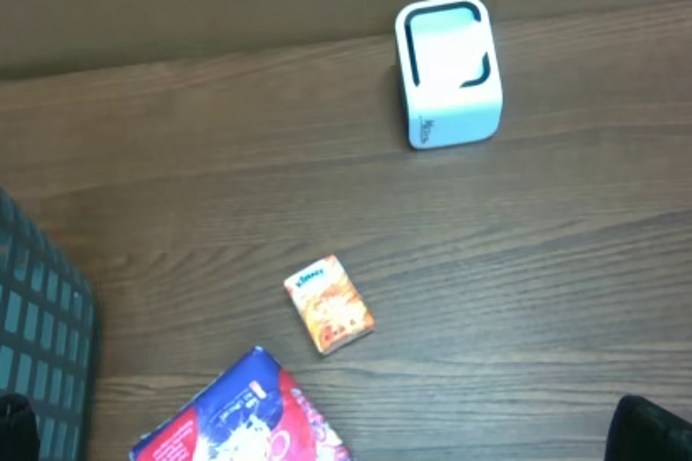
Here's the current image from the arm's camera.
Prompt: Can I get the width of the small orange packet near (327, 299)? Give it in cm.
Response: about 5 cm

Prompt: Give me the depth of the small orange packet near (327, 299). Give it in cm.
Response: about 47 cm

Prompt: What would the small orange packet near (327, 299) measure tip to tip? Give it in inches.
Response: about 3 in

